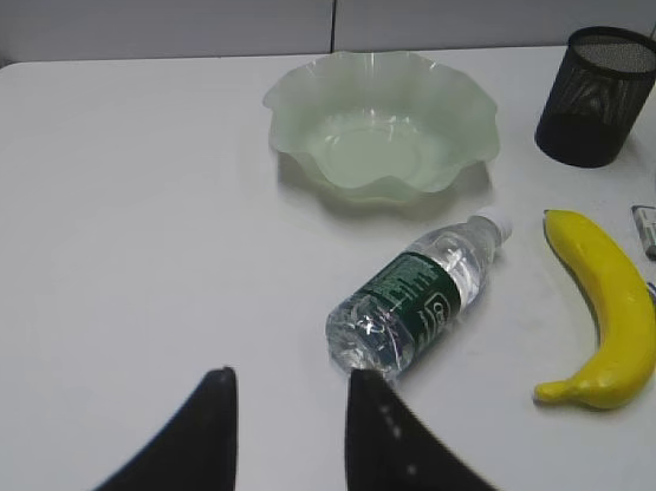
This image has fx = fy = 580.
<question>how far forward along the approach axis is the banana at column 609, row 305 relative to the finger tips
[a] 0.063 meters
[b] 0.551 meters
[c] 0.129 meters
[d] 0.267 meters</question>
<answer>d</answer>
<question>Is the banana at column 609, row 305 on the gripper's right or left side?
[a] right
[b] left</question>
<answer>a</answer>
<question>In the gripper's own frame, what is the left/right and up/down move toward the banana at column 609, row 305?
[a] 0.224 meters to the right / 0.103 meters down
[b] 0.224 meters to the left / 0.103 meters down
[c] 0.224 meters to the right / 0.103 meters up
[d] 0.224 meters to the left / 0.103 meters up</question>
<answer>a</answer>
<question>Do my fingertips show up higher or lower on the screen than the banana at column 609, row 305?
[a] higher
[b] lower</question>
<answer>b</answer>
